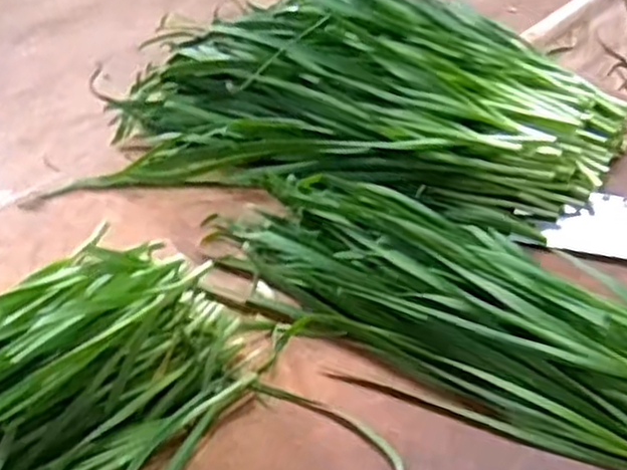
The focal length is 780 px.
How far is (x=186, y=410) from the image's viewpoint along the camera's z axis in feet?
1.82

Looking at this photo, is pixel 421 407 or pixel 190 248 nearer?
pixel 421 407

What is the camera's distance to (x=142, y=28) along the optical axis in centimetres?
158.0

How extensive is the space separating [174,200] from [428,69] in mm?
265

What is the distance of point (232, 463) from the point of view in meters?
0.54

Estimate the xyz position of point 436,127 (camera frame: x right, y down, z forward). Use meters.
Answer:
(0.108, -0.094, 0.684)

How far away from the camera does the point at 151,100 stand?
33.32 inches

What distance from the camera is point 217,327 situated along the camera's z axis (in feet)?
1.89

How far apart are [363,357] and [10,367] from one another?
246mm

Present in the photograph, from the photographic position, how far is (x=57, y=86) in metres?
1.52

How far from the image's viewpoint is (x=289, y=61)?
2.547ft

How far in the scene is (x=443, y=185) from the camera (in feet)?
2.28

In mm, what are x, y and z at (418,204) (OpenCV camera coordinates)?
(89, -26, 657)

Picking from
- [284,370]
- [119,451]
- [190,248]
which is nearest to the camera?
[119,451]

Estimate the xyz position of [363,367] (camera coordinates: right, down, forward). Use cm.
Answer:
(3.8, 10.0, 58.6)

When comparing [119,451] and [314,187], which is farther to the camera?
[314,187]

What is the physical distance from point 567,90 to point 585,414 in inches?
12.61

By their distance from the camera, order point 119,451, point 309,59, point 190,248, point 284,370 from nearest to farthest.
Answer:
point 119,451 → point 284,370 → point 190,248 → point 309,59

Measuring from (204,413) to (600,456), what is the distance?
0.28 m

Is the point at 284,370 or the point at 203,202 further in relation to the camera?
the point at 203,202

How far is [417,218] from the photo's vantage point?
25.04 inches

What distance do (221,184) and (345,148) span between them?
12.2 centimetres

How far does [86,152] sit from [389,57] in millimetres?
790
